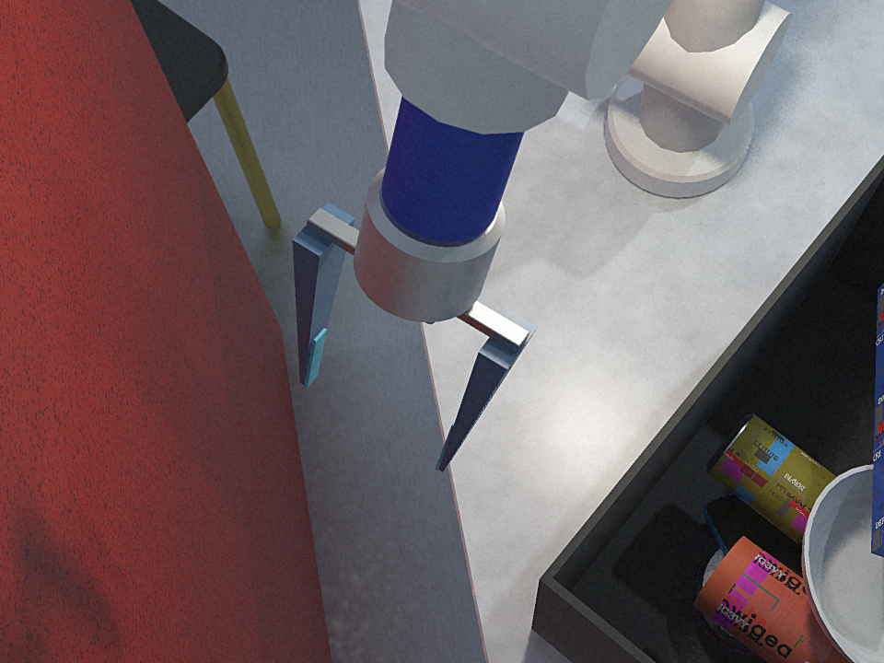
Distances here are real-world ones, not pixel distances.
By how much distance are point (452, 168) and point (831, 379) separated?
0.614 meters

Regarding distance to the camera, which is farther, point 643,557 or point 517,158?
point 517,158

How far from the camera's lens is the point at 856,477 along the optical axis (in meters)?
0.809

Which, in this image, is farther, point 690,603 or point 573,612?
point 690,603

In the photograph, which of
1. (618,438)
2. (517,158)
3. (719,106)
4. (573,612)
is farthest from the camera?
(517,158)

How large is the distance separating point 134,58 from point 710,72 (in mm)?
520

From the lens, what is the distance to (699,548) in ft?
3.161

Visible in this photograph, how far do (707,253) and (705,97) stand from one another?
16.3cm

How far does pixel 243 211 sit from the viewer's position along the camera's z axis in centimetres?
204.4

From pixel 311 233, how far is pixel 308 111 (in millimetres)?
1563

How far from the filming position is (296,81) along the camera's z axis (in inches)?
83.62

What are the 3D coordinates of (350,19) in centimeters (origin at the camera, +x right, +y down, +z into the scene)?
(-15.5, -52.7, 216.1)

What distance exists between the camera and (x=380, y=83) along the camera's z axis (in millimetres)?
1120

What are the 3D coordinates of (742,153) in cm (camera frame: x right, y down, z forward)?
(24.6, -14.6, 104.5)

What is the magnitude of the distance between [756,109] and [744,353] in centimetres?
31.7

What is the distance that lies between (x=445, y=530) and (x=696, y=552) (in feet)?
3.003

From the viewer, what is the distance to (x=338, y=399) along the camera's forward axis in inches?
75.88

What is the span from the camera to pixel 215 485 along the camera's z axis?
1.134m

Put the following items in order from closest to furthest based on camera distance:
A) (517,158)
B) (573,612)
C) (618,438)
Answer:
(573,612), (618,438), (517,158)

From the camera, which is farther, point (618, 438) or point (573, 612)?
point (618, 438)

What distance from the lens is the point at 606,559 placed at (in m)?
0.964

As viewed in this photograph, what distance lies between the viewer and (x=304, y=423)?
1916 millimetres

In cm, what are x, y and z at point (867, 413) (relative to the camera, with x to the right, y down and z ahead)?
(33.1, 6.4, 99.4)
